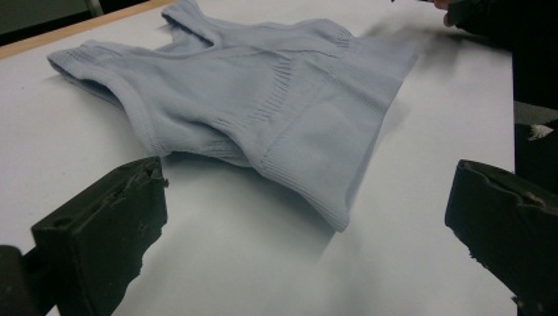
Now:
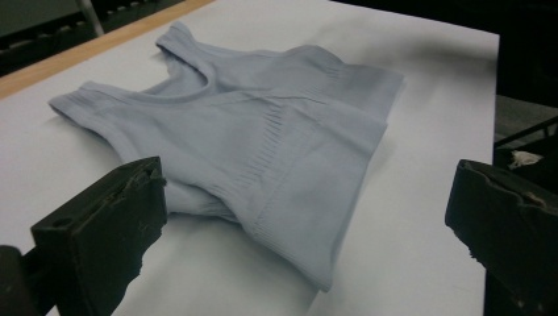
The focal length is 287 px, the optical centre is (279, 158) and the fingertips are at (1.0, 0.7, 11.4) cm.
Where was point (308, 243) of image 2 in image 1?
[322, 180]
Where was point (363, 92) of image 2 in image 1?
[375, 60]
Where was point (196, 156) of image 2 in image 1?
[201, 100]
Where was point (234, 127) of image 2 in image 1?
[242, 77]
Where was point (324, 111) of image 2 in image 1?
[336, 64]
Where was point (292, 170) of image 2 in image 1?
[303, 114]
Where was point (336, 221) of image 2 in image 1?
[350, 168]
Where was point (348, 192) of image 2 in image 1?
[362, 143]
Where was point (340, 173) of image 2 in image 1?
[353, 124]
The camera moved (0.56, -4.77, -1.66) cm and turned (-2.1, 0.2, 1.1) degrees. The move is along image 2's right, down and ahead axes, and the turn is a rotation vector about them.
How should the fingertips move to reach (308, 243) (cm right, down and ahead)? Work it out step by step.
In image 1: (322, 180)
Lens distortion: small
Corrected for the turn = (322, 180) rotated by (2.1, -0.2, -1.1) degrees = (321, 169)
Disparity in y = 169 − 243 = -74 px
Pixels from centre = 169 − 158 = 11 px
Depth = (focal length × move down − pixels from centre × move ahead) / disparity = (287 × (-4.77) − 11 × (-1.66)) / (-74) = (-1368.99 − (-18.26)) / (-74) = -1350.73 / (-74) = 18.3 cm
Right of the camera = (x − centre x) × depth / focal length = (308 − 279) × 18.3 / 287 = 1.8 cm
Down from the camera = (y − centre y) × depth / focal length = (243 − 158) × 18.3 / 287 = 5.4 cm
Offset = (right, down, depth) − fingertips = (1.8, 5.4, 18.3) − (1.0, 0.7, 11.4) = (0.8, 4.7, 6.9) cm
Would closing now pinch that exact spot? no
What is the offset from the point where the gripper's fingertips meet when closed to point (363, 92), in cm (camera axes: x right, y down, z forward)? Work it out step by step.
In image 1: (375, 60)
Lens distortion: small
Corrected for the turn = (375, 60) rotated by (2.1, -0.2, -1.1) degrees = (373, 46)
Disparity in y = 46 − 92 = -46 px
Pixels from centre = 46 − 158 = -112 px
Depth = (focal length × move down − pixels from centre × move ahead) / disparity = (287 × (-4.77) − (-112) × (-1.66)) / (-46) = (-1368.99 − 185.92) / (-46) = -1554.91 / (-46) = 33.8 cm
Right of the camera ≈ 10.1 cm
Down from the camera ≈ -7.8 cm
Offset = (right, down, depth) − fingertips = (10.1, -7.8, 33.8) − (1.0, 0.7, 11.4) = (9.1, -8.5, 22.4) cm
Would closing now pinch that exact spot? no
